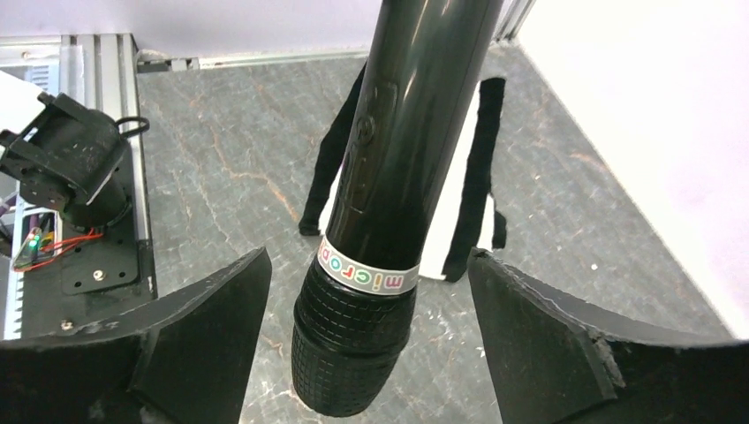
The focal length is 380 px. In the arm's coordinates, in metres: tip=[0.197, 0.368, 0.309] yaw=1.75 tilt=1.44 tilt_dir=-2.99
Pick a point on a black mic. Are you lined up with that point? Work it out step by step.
Black mic: at (354, 305)
Where the gripper would land if lowered straight down: (368, 256)
Offset right in the image ~ -0.007 m
Offset up in the image ~ -0.024 m
Image right, in the arm's axes = (cos(yaw), sin(yaw)) = (cos(1.75), sin(1.75)) = (-0.178, 0.984)
Image up, in the arm's axes = (-sin(yaw), cos(yaw)) = (-0.984, -0.178)
Move = offset right * image right + offset up * image up = -0.007 * (-0.178, 0.984) + (-0.024) * (-0.984, -0.178) = (0.025, -0.003) m
New position = tip + move = (0.197, 0.368) + (0.025, -0.003) = (0.222, 0.365) m
Distance to move = sqrt(0.025**2 + (-0.003)**2) = 0.025 m
Lined up (within 0.02 m)? 0.025 >= 0.02, so no
